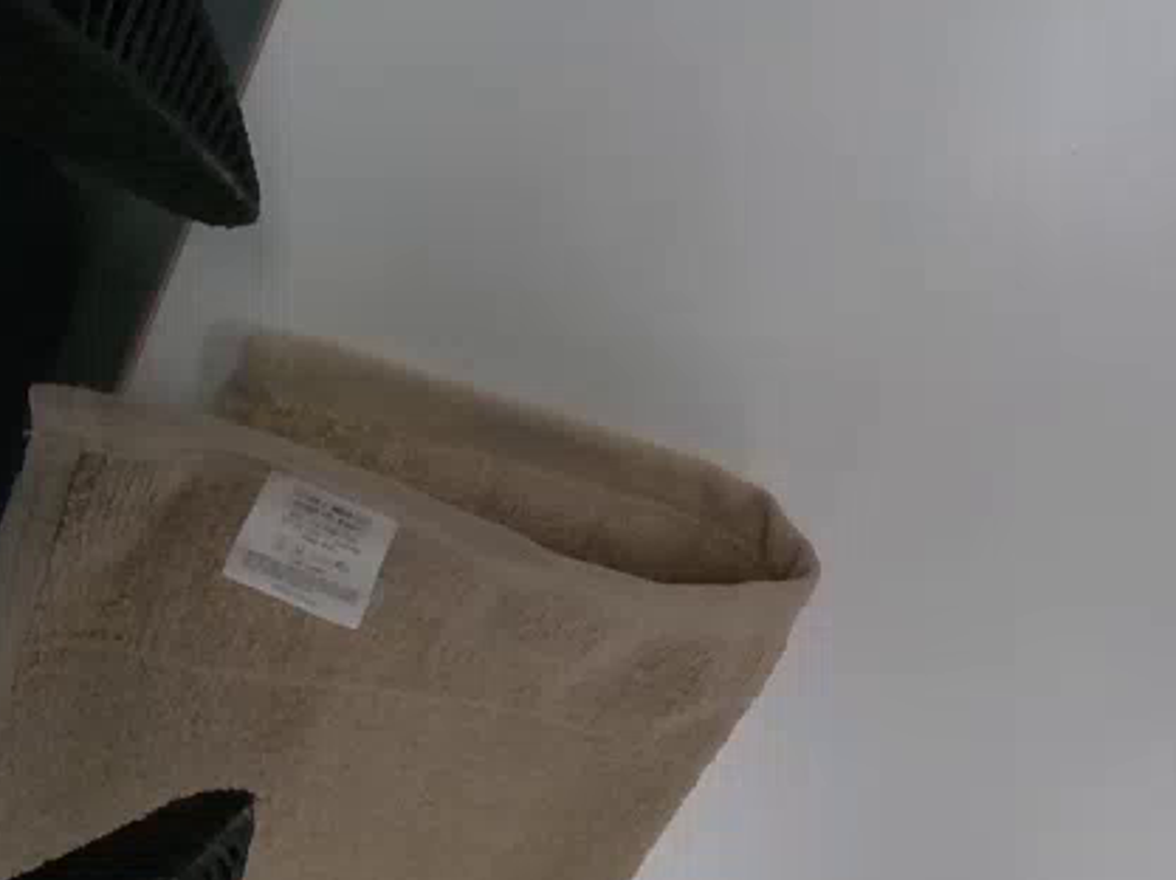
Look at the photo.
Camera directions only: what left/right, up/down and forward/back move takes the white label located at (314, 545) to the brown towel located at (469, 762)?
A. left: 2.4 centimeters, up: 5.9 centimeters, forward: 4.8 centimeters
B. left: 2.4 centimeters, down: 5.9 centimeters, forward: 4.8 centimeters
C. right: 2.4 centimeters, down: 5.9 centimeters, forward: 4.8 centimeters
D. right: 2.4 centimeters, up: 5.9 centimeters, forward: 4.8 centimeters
C

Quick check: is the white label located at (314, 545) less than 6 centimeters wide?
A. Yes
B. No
A

